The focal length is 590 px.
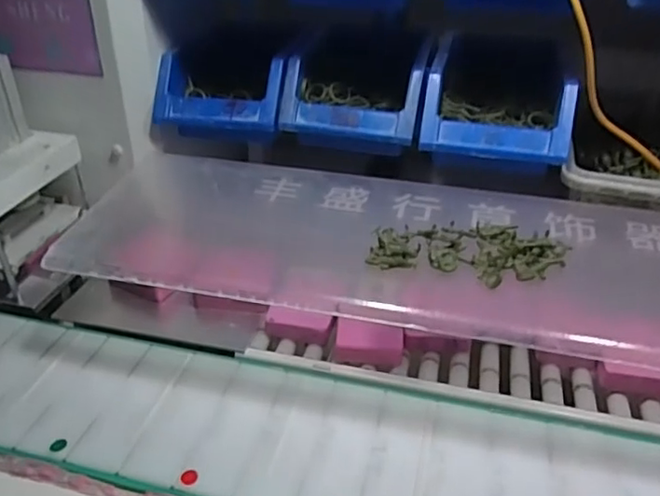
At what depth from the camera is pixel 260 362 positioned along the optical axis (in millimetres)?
458

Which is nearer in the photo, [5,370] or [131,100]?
[5,370]

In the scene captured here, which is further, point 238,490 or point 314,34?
point 314,34

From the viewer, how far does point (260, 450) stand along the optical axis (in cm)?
38.5

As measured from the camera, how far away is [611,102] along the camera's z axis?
2.007 feet

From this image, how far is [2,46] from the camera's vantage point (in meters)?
0.544

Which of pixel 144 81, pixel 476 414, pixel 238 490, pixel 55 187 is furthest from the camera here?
pixel 55 187

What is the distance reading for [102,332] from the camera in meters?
0.487

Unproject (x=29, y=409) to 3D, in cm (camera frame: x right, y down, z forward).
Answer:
(-21.0, 11.3, 41.0)

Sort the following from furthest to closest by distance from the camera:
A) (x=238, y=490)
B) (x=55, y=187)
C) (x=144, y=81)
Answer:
(x=55, y=187) > (x=144, y=81) > (x=238, y=490)

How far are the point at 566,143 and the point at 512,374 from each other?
0.190 metres

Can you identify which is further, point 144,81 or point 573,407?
point 144,81

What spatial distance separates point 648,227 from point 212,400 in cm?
34.7

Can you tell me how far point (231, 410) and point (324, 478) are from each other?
0.085m

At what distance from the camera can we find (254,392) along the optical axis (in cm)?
42.8

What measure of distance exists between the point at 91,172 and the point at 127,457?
0.311 meters

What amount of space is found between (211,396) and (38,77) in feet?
1.153

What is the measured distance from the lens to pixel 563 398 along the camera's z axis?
0.441 m

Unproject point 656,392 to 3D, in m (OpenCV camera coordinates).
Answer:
(0.241, 0.107, 0.433)

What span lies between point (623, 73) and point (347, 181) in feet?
1.065

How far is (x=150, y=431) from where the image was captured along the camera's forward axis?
1.308 feet

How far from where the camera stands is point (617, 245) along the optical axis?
1.398 feet

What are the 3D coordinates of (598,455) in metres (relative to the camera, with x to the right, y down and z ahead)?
(0.176, 0.136, 0.386)
